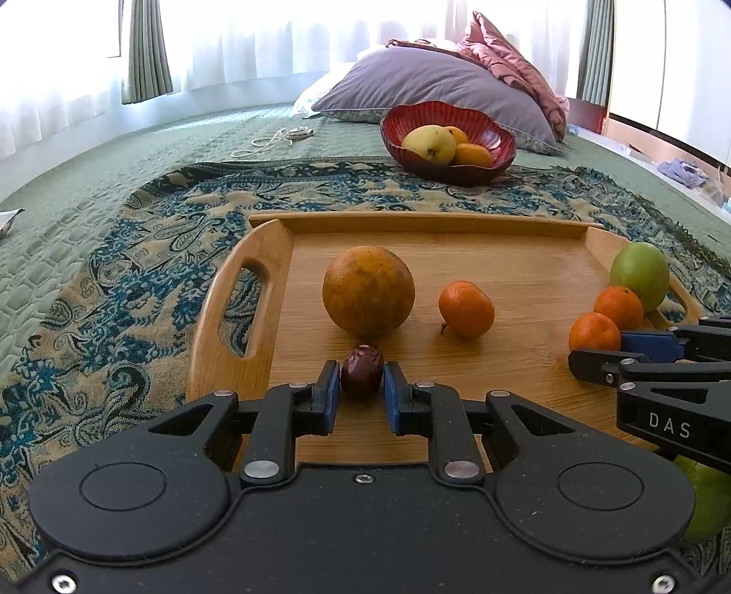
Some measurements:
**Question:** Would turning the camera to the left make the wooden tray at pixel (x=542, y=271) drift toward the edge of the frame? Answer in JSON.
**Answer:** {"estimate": "yes"}

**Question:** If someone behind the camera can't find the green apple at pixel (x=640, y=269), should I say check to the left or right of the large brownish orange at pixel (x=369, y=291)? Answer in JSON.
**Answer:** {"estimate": "right"}

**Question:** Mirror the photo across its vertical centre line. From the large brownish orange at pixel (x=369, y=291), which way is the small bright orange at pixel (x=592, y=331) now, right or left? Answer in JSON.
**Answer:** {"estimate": "left"}

